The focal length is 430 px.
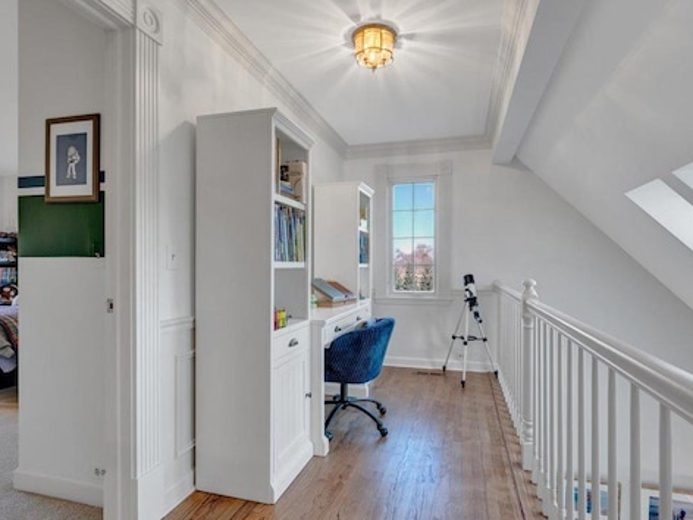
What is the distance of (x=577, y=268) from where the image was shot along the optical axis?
4.07 m

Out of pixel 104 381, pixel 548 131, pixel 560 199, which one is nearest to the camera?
pixel 104 381

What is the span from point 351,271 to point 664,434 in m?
2.82

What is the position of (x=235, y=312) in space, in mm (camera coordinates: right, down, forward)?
(-539, 257, 2098)

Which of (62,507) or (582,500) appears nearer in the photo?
(582,500)

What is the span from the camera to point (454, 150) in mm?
4479

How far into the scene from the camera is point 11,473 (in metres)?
2.31

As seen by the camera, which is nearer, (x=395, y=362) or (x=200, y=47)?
(x=200, y=47)

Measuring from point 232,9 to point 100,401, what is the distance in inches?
80.2

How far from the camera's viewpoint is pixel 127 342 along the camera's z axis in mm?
1782

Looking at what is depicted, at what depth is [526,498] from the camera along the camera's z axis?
1974mm

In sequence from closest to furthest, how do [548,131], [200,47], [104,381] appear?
1. [104,381]
2. [200,47]
3. [548,131]

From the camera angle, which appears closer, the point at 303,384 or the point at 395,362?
the point at 303,384

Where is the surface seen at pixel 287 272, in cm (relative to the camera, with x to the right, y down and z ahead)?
(-36, 8, 260)

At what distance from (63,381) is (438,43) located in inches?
106

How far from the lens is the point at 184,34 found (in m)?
2.15

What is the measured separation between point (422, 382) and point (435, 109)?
245 cm

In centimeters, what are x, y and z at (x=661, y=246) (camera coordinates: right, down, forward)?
(227, -10, 302)

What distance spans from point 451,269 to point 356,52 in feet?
8.33

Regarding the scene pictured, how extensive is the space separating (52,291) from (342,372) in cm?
162

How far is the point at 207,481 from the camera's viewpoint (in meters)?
2.11

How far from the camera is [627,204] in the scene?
2.92 meters

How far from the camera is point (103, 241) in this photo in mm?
1962
